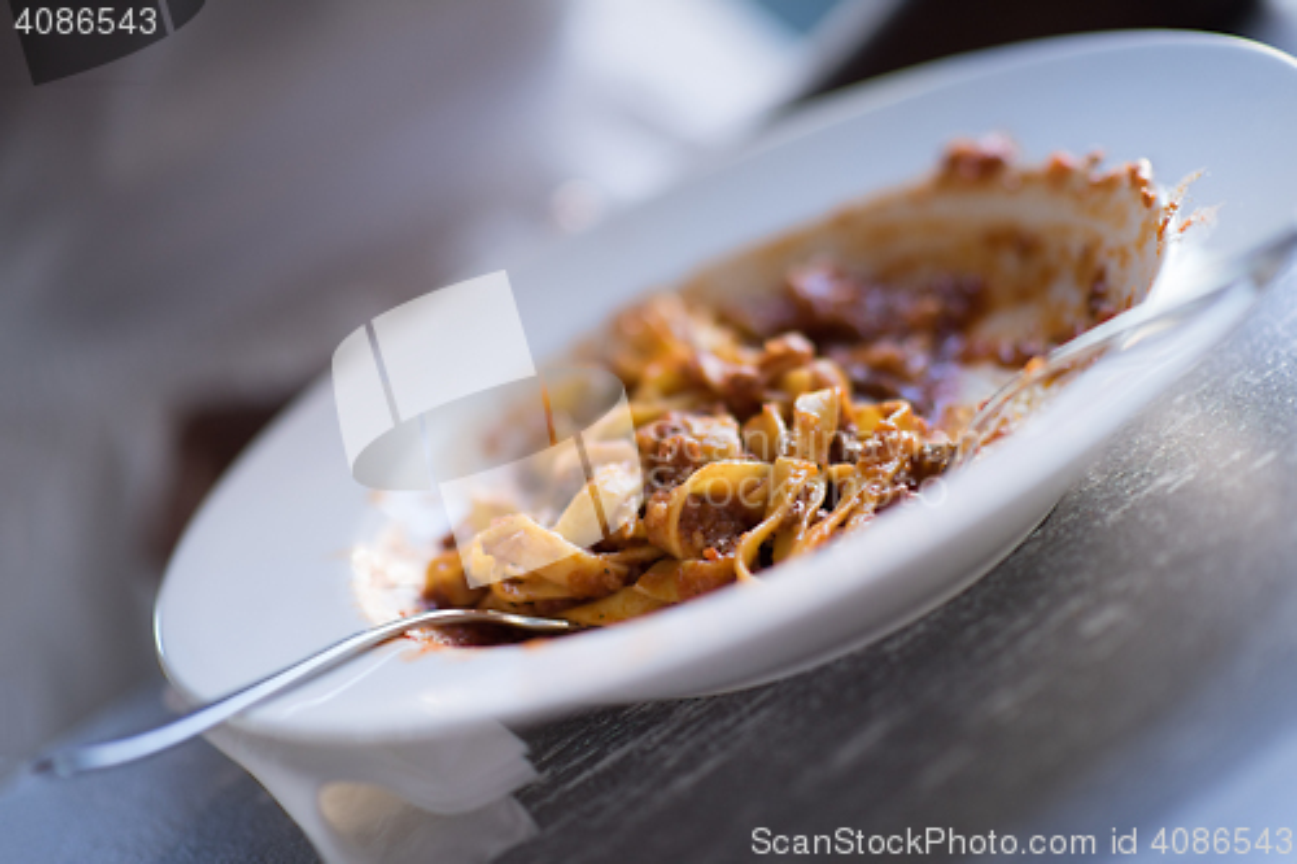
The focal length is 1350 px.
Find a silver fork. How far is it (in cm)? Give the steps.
Location: (268, 688)
Edge pixels: (35, 771), (569, 621)
Size in pixels = √((569 - 35)² + (771 - 621)²) = 555 px
True size ≈ 14.0 cm
Distance = focal length × true size / size in pixels = 1350 × 14.0 / 555 = 34.1 cm
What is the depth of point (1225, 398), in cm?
38.2
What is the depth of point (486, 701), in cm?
32.8
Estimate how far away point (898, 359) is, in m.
0.517
